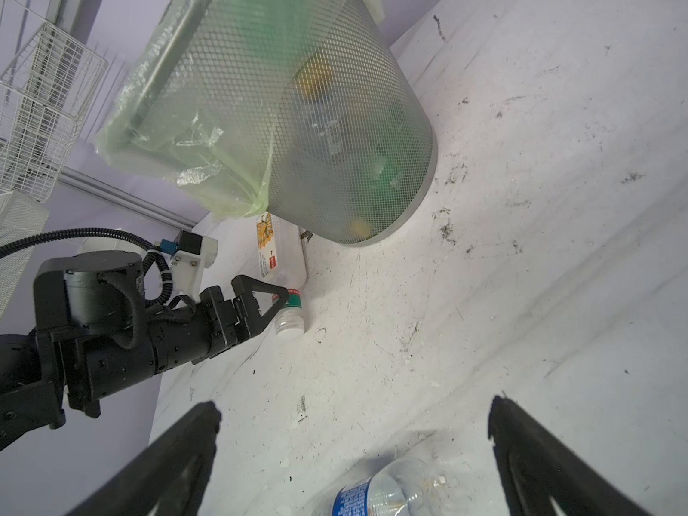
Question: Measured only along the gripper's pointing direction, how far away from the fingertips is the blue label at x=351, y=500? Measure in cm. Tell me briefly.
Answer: About 7.0 centimeters.

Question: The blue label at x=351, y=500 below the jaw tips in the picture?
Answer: Yes.

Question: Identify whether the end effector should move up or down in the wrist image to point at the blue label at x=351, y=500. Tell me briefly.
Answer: Go down to aim at the blue label at x=351, y=500.

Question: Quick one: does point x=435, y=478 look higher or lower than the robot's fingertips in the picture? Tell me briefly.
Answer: In the picture, point x=435, y=478 appears lower than the robot's fingertips.

